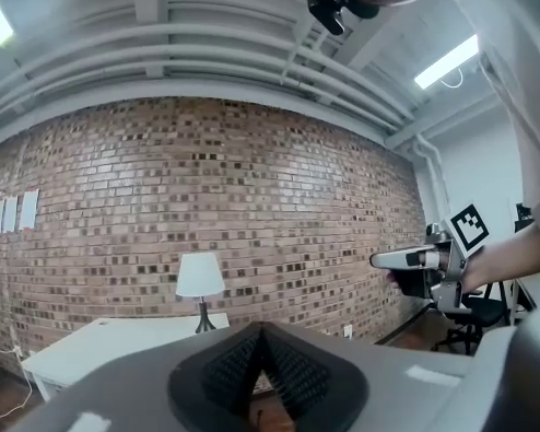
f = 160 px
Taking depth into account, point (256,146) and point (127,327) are 1.43 metres apart.
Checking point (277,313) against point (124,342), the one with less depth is point (124,342).
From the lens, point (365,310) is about 1.24 metres away.
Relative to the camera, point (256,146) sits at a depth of 1.23 metres.
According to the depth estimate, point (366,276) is 1.32 metres from the camera.
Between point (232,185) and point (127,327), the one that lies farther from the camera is point (232,185).
